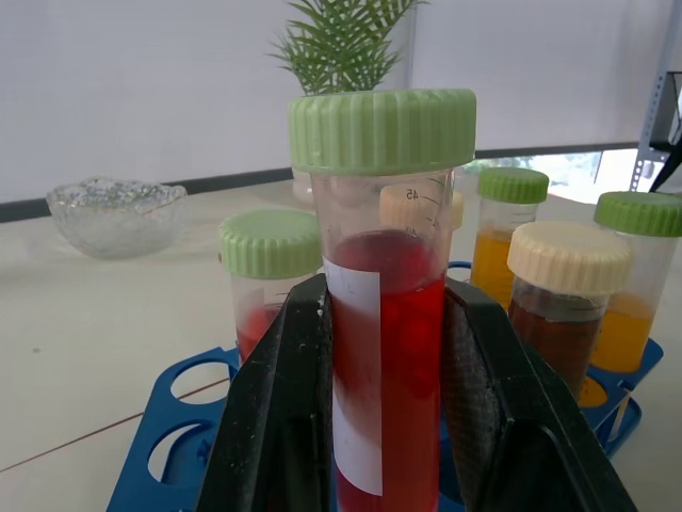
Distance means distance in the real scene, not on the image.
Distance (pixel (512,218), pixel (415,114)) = 15.9cm.
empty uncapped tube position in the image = Not visible.
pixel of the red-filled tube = (383,353)
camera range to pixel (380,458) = 9.0cm.
